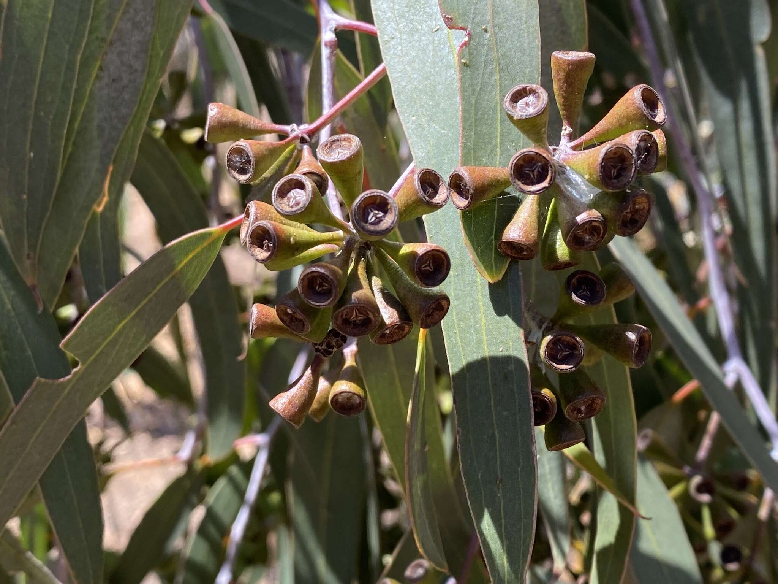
> How big is the green gum nut at <288, 245> along its longest side, in millimetres? Tell me briefly.
It's 14 millimetres long.
> Teleop here, how wide is the gum nut cluster at <352, 251> so I can set the jaws, in millimetres? Tell me briefly.
My estimate is 34 millimetres.
> Find the distance between the green gum nut at <288, 245> and the camera. Measure in millimetres. Tell me briefly.
The green gum nut at <288, 245> sits about 169 millimetres away.
> Set the gripper width for the green gum nut at <288, 245>: how wide is it, in millimetres? Tell me briefly.
About 6 millimetres.
